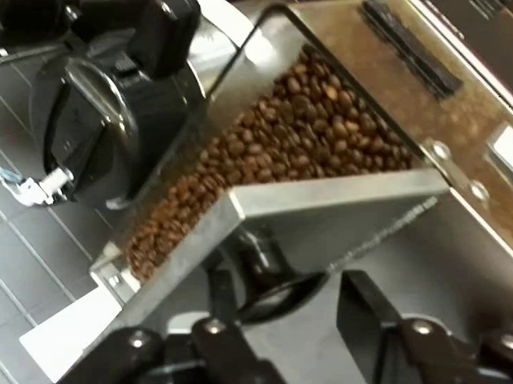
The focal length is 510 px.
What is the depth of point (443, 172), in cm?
21.5
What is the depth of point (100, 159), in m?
0.395
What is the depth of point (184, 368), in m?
0.118
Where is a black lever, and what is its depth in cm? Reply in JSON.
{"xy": [156, 47], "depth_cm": 36.6}
